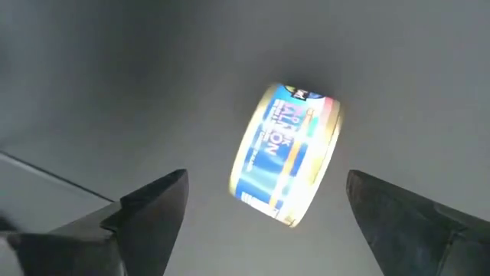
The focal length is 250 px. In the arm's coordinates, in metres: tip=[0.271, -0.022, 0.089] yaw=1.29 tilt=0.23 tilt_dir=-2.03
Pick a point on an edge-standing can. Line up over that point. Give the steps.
Edge-standing can: at (292, 133)
Going straight down, the gripper lands at: (274, 168)
Gap right in the image ≈ 0.008 m
Gap up in the image ≈ 0.017 m
Image right, in the arm's axes = (cos(yaw), sin(yaw)) = (cos(1.29), sin(1.29)) = (0.277, 0.961)
Image up, in the arm's axes = (-sin(yaw), cos(yaw)) = (-0.961, 0.277)
Move = gap right · image right + gap up · image up = 0.008 · (0.277, 0.961) + 0.017 · (-0.961, 0.277) = (-0.014, 0.012) m
Target = tip + move = (0.271, -0.022) + (-0.014, 0.012) = (0.257, -0.010) m
Distance to move = √((-0.014)² + 0.012²) = 0.018 m
Lined up to begin with (within 0.02 m)? 0.018 < 0.02, so yes
